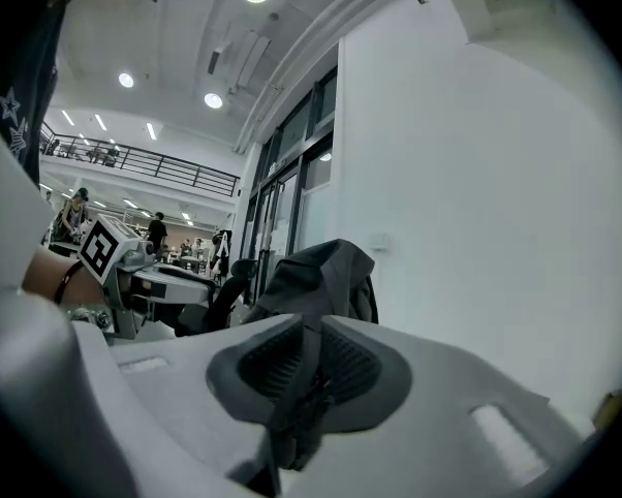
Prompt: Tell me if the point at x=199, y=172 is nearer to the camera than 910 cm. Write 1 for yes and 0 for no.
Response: 1

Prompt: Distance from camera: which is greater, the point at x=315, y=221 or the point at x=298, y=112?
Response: point at x=298, y=112

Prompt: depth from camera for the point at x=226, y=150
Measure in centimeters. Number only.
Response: 440

